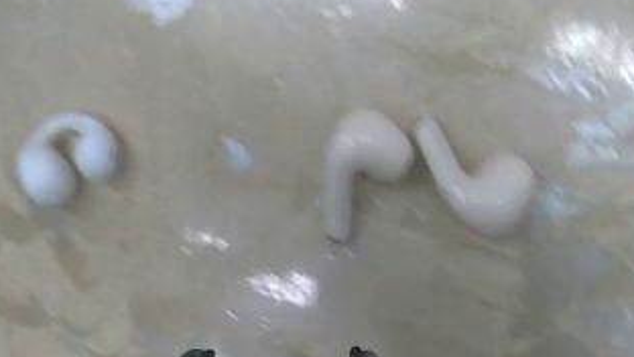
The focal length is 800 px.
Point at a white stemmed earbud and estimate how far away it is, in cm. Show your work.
Position in the image: (47, 177)
Opposite edges: (19, 180), (111, 132)
Size in pixels = √((111 − 19)² + (180 − 132)²) = 104 px
Physical size ≈ 2.7 cm
Depth = focal length × physical size ÷ size in pixels = 800 × 2.7 ÷ 104 = 20.8 cm
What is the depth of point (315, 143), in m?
0.195
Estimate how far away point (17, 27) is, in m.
0.222
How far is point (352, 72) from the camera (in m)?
0.190
